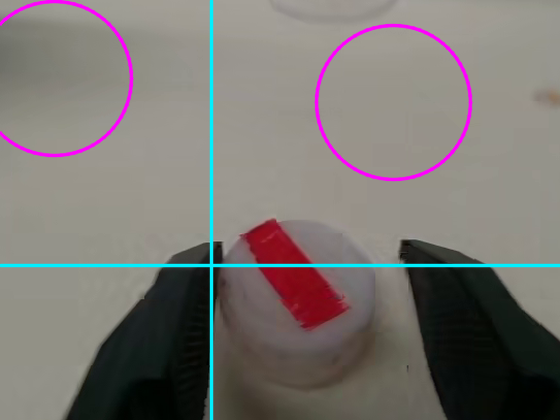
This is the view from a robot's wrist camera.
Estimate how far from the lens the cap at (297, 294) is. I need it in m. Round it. 0.09m
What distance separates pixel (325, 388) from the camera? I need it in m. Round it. 0.09m
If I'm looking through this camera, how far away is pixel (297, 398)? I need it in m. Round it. 0.09m
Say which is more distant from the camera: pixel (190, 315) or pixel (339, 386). pixel (339, 386)
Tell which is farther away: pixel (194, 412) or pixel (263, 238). pixel (263, 238)
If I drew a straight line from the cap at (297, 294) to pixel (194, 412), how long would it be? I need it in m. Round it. 0.03m
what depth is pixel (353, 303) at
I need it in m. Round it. 0.09m
